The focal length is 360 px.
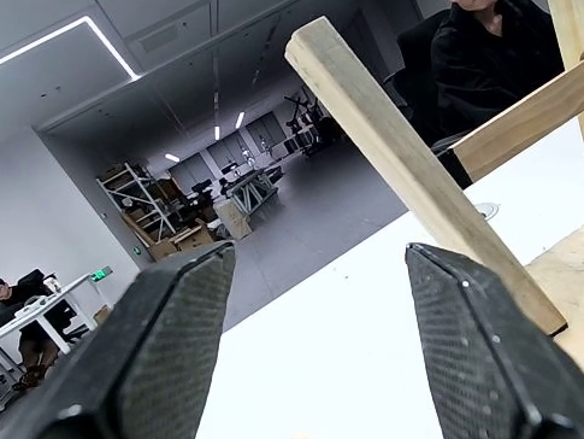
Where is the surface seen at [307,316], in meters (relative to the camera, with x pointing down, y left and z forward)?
(0.116, -0.019, 0.432)

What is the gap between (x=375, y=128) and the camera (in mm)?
187

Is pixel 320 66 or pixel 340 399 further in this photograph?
pixel 340 399

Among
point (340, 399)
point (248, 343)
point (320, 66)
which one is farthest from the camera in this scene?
point (248, 343)

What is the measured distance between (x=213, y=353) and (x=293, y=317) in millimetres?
377

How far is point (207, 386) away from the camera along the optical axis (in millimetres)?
83

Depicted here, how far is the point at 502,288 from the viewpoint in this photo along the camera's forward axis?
6.4 centimetres

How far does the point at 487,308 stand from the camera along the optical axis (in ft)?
0.20

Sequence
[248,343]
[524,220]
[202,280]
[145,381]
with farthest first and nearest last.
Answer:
1. [248,343]
2. [524,220]
3. [202,280]
4. [145,381]

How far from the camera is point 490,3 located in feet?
3.79

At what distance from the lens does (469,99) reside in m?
1.15

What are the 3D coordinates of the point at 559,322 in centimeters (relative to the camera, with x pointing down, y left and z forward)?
(5.8, -15.0, 18.9)

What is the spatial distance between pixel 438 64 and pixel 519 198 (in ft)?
3.23

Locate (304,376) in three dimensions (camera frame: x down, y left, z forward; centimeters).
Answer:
(14.5, -1.1, 33.1)

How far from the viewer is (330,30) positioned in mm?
187

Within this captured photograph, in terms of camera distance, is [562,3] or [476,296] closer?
[476,296]

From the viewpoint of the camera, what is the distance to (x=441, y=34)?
4.039ft

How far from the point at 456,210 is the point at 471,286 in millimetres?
137

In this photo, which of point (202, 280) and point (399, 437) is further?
point (399, 437)

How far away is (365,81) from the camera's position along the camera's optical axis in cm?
18.6

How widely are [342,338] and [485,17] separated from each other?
1.31m

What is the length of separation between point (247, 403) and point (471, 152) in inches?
11.58

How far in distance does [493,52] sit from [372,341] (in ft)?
4.02
